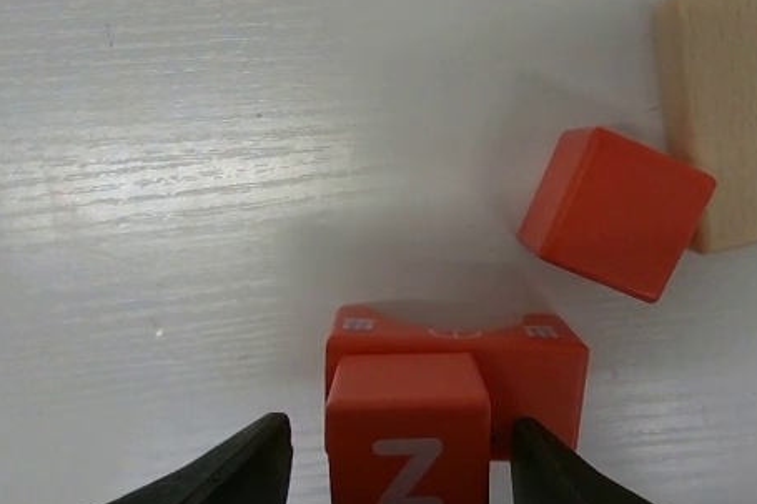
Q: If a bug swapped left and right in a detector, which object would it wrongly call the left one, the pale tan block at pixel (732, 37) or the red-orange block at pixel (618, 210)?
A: the pale tan block
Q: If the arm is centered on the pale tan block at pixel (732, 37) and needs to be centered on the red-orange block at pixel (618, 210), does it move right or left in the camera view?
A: left
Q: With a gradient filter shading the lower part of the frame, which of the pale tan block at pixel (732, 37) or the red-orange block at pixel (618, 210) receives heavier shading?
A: the red-orange block
